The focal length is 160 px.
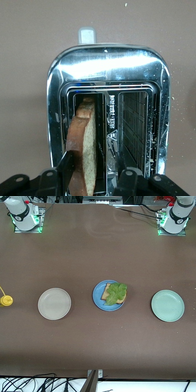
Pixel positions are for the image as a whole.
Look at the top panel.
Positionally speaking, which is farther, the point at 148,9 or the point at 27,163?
the point at 27,163

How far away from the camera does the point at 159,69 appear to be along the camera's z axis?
183 mm

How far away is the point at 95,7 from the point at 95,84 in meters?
0.24

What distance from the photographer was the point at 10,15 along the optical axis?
320 millimetres

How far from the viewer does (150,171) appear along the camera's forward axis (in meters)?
0.21

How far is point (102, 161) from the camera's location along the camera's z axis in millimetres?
201

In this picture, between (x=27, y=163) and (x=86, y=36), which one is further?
(x=27, y=163)

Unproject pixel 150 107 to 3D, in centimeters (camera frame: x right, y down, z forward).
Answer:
(6.4, 1.1, 19.1)

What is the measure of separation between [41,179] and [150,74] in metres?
0.15

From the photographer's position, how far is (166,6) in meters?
0.35

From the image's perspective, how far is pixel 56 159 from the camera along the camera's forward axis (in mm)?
190

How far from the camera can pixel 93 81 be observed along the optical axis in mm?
176

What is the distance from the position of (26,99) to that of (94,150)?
0.23 metres

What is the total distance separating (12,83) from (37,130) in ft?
0.38

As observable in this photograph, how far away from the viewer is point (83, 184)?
0.15 meters

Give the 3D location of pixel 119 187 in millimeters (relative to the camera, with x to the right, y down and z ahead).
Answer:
(13, 53, 93)

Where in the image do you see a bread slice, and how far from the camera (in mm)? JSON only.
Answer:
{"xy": [83, 145], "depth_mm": 149}

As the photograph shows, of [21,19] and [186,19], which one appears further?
[186,19]
